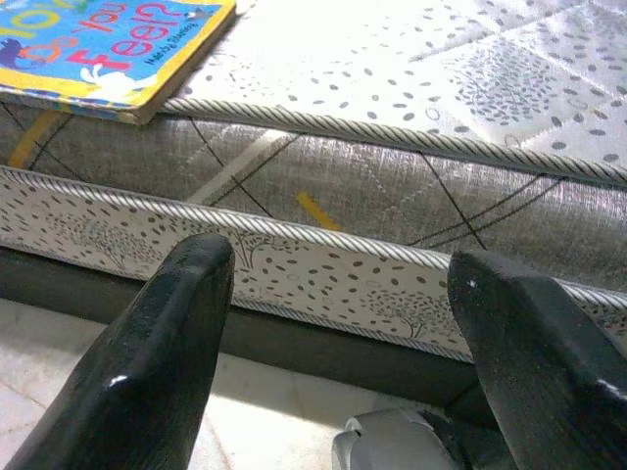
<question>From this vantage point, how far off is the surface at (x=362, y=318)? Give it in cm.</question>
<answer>34.3 cm.</answer>
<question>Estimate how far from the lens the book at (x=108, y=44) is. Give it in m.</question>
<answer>0.278 m.</answer>
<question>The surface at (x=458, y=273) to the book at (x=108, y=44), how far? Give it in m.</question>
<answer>0.294 m.</answer>
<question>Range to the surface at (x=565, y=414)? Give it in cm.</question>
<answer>6.0 cm.</answer>
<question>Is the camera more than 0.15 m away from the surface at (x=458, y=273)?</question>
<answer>Nope.</answer>
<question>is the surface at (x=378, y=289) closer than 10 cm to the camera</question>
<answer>Nope.</answer>
